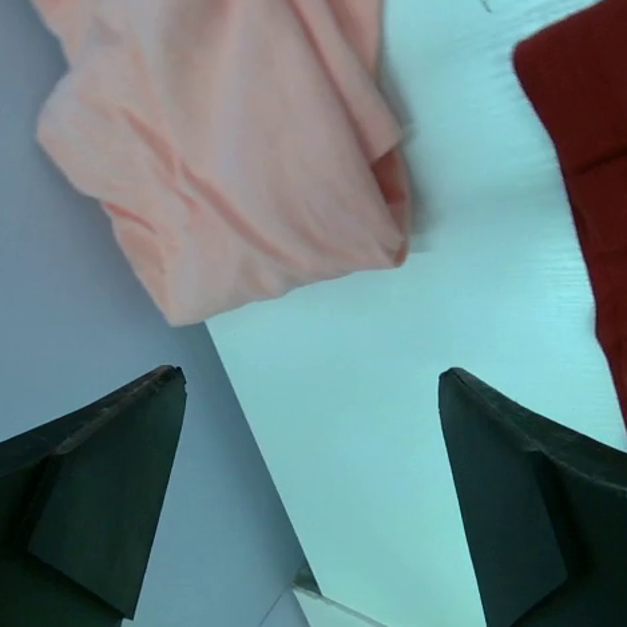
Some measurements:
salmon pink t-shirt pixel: (245, 159)
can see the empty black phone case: false
